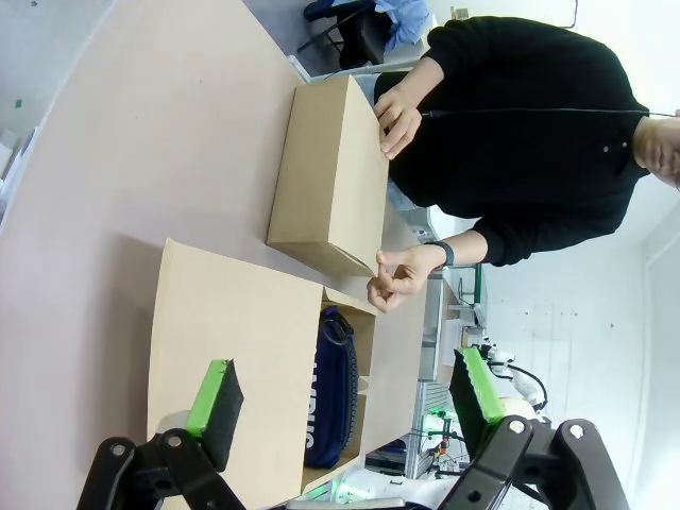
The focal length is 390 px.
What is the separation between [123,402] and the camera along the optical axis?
0.275 m

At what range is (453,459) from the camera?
2.281 meters

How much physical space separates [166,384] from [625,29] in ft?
9.400

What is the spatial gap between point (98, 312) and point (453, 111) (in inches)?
27.54

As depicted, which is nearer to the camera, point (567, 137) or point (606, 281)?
point (567, 137)

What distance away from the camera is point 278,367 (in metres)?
0.362

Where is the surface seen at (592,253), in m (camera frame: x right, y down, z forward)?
(2.625, -0.076, 3.414)

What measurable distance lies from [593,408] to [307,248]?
3.897 metres

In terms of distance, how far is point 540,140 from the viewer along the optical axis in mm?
647

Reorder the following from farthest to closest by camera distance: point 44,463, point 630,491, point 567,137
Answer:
1. point 630,491
2. point 567,137
3. point 44,463

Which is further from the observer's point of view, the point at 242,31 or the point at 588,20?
the point at 588,20

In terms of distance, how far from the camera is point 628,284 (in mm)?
3197

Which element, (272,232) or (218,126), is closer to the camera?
(218,126)

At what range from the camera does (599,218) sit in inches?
27.13

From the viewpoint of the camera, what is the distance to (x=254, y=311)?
0.339 m

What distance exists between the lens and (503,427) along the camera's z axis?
92 mm

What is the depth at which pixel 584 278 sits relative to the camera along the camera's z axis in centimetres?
339.7

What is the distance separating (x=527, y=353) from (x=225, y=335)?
3.783 meters

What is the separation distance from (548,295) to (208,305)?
3.907 m

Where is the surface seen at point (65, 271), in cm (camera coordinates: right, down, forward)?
(-20.2, 0.8, 23.4)

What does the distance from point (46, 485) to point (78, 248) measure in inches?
7.41

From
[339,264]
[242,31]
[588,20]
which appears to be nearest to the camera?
[242,31]

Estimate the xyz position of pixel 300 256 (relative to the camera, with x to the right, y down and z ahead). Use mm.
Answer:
(-52, -5, 505)
